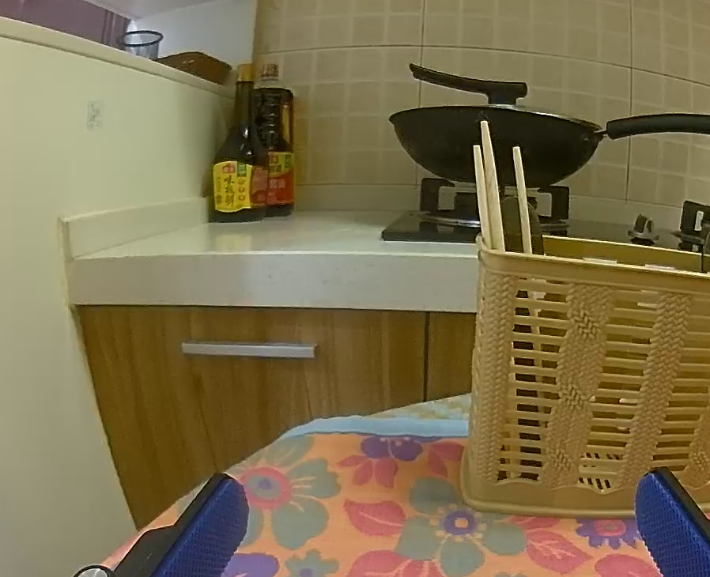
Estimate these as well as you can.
At which pixel can you see a kitchen counter, and how far away, in centimetres?

(x=254, y=262), 44.3 cm

Distance of point (x=376, y=345) from camera < 30 cm? Yes or no?

No.

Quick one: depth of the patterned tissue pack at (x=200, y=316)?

This image doesn't seem to have a patterned tissue pack in it.

